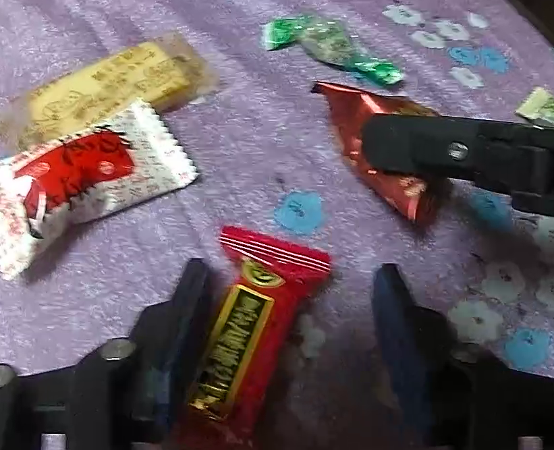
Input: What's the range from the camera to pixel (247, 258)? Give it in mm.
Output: Its depth is about 123 mm.
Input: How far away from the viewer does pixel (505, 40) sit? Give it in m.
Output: Roughly 0.242 m from the viewpoint.
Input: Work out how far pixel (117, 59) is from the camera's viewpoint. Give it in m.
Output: Pixel (117, 59) sits about 0.161 m away.
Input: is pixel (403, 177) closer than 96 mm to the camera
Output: no
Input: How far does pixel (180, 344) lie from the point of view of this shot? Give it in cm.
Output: 8.5 cm or so.
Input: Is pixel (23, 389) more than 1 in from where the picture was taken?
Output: yes
